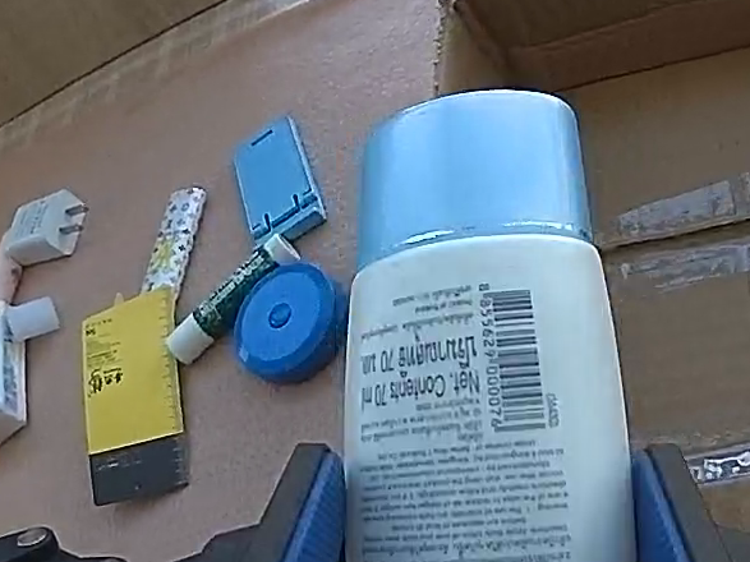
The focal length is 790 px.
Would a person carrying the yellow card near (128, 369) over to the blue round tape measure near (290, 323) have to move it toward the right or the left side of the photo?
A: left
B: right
B: right
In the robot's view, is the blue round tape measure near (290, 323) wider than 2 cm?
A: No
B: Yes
B: Yes
